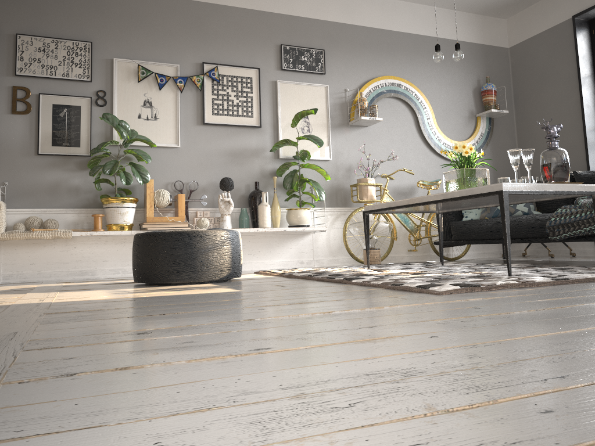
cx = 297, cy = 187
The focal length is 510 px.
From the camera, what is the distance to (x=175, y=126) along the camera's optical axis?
4.76m

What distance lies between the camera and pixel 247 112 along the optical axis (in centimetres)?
505

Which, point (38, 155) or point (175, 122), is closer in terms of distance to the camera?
point (38, 155)

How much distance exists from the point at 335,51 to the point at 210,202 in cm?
214

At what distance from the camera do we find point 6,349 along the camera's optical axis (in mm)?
1182

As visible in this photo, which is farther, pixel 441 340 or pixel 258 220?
pixel 258 220

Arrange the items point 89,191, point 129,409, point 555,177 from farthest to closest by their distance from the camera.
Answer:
1. point 89,191
2. point 555,177
3. point 129,409

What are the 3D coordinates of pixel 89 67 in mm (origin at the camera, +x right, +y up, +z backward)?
(-1835, 1065, -4528)

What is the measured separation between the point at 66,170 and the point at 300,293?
2909 millimetres

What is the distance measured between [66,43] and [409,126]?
11.7ft

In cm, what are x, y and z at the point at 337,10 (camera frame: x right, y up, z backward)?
(44, 194, -561)

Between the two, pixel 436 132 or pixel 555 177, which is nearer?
pixel 555 177

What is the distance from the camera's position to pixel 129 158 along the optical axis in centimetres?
459

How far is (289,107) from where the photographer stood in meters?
5.22

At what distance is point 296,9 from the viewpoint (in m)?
5.42

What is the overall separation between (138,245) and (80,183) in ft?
4.77

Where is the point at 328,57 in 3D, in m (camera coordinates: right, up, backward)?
(0.33, 1.40, -5.50)

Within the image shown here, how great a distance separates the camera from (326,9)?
5.56 m

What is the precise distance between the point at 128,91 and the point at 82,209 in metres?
1.13

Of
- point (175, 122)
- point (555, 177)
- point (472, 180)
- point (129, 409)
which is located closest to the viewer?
point (129, 409)

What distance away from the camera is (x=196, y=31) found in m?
4.96

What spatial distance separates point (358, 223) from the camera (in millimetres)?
4850

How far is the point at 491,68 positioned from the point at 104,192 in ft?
15.6
